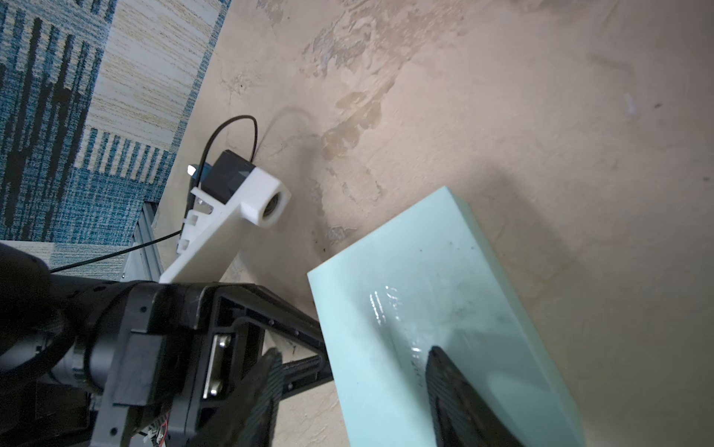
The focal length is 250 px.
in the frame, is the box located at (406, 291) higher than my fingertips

yes

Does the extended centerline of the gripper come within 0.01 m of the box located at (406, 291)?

no

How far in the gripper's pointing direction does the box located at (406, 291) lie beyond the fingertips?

approximately 26 mm

